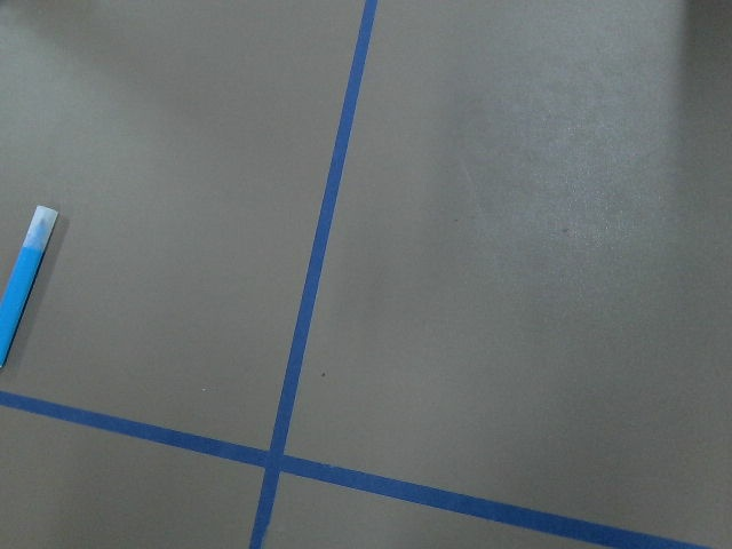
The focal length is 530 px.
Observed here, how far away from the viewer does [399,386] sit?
32.3 centimetres

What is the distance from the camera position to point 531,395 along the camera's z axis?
30.2cm

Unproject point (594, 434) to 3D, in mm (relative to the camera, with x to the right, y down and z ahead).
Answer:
(125, 88, 288)

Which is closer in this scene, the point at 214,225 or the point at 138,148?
the point at 214,225

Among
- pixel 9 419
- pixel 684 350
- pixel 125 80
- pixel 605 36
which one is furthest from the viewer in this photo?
pixel 125 80

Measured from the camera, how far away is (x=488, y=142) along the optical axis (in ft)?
1.15

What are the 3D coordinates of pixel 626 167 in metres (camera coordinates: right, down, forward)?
(0.159, -0.064, 0.322)

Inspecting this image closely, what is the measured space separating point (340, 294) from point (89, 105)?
29.5 centimetres

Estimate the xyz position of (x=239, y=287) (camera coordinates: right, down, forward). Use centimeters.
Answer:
(-8.9, 1.1, 37.0)

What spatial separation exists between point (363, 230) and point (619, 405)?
18.7 cm

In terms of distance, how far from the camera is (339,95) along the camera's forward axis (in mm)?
392

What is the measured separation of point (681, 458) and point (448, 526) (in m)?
0.13

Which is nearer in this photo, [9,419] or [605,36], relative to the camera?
[605,36]

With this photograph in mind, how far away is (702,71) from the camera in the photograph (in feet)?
1.07

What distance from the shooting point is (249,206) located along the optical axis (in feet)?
1.27

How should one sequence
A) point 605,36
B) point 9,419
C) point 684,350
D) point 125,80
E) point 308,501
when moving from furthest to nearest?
point 125,80 → point 9,419 → point 605,36 → point 308,501 → point 684,350

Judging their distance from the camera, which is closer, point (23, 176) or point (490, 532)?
point (490, 532)

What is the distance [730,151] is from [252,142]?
31.6cm

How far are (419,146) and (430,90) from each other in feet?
0.14

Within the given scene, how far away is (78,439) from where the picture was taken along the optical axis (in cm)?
37.2

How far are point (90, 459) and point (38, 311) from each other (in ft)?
0.42

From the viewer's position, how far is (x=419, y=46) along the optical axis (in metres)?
0.39

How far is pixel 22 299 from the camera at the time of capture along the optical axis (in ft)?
1.35
